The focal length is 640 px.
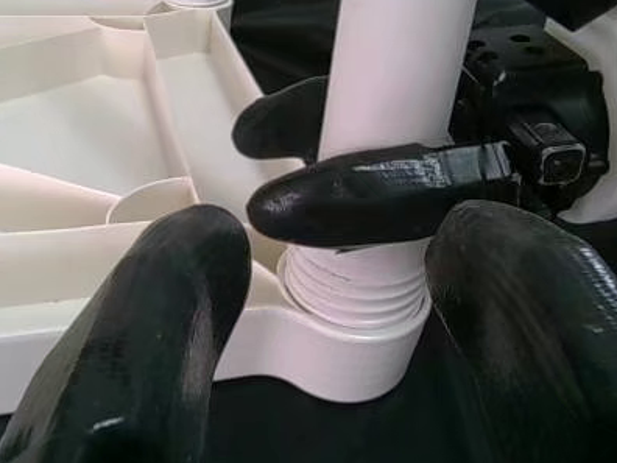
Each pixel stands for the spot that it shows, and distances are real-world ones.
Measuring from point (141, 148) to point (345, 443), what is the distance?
0.526ft

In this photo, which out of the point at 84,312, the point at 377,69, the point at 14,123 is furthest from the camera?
the point at 14,123

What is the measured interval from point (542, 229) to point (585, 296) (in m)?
0.015

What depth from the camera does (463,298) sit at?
0.287 feet

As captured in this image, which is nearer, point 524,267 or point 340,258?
point 524,267

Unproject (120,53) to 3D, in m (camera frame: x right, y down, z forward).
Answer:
(-0.105, -0.099, 0.353)

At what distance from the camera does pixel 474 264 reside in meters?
0.084

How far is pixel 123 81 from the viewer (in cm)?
35.0

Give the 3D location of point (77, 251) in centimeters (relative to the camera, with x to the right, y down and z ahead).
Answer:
(-7.2, 0.6, 19.9)

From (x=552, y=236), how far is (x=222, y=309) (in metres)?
0.043

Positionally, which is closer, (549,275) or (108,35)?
(549,275)

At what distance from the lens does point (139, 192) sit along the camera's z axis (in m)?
0.221

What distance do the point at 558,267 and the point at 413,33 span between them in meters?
0.101

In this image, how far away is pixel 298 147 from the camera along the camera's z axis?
0.715 ft

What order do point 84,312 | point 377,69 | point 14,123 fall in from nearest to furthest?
point 84,312, point 377,69, point 14,123

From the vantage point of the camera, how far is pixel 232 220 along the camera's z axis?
99 mm

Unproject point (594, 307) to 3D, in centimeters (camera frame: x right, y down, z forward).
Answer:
(2.9, 0.8, 6.7)

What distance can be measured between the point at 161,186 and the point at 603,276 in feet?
0.583

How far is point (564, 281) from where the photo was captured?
70mm

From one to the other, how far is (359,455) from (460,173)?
91 millimetres

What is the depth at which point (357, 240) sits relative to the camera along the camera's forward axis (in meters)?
0.170

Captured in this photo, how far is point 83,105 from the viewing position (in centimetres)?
31.5
